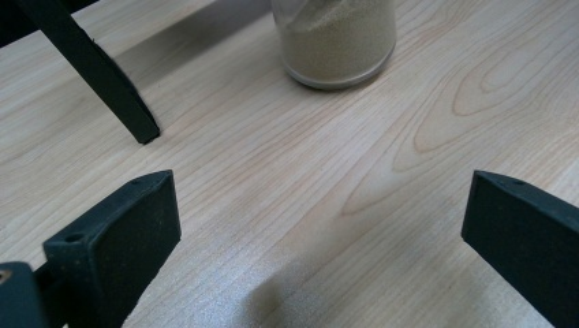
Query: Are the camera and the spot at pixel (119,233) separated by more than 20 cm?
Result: No
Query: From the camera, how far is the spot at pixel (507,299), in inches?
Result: That's 6.3 in.
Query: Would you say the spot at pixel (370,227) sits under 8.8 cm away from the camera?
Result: No
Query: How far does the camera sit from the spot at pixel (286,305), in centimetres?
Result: About 17.9 cm from the camera.
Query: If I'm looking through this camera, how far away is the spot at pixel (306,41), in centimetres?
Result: Somewhere near 24.7 cm.
